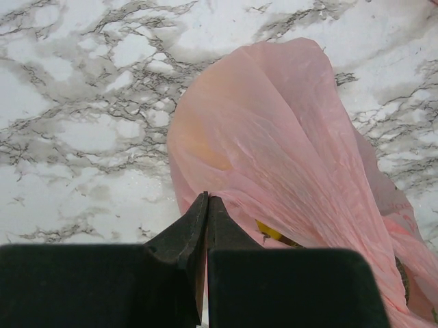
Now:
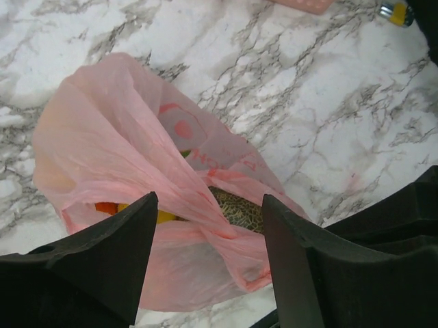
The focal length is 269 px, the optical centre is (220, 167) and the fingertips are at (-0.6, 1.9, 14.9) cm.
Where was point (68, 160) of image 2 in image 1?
[228, 139]
